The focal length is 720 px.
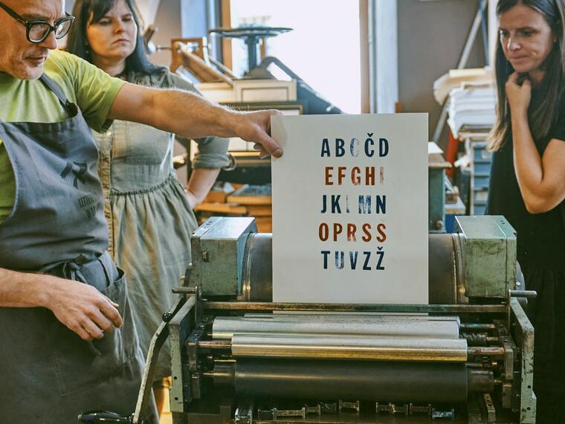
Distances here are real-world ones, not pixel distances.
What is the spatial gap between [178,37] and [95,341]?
5.35 m

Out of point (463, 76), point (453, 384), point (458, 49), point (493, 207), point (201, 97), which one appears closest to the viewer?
point (453, 384)

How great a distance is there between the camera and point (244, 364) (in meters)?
1.20

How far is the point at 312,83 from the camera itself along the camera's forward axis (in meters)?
7.17

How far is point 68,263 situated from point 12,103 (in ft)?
1.19

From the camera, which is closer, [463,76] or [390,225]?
[390,225]

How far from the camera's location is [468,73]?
13.1 feet

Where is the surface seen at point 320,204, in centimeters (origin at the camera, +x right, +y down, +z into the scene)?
(6, -1, 127)

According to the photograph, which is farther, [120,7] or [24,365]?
[120,7]

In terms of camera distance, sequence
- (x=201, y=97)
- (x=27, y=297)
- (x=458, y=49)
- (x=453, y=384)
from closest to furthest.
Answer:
(x=453, y=384) → (x=27, y=297) → (x=201, y=97) → (x=458, y=49)

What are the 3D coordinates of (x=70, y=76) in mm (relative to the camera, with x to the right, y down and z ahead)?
(-508, -325, 1694)

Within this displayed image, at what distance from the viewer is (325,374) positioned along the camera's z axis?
1.17m

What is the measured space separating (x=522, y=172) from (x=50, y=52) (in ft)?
4.14

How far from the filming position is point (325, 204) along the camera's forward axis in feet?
4.15

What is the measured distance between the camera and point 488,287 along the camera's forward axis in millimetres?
1269

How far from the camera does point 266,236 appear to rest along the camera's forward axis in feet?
4.63

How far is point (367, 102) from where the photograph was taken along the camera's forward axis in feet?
22.7

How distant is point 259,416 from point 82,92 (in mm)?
915

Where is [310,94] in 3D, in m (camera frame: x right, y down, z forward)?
(0.14, -0.60, 3.67)

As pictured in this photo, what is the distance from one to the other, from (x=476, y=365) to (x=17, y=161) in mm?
944

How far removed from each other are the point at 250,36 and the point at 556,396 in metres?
2.83

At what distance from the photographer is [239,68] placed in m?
7.29

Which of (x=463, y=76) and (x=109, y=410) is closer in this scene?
(x=109, y=410)
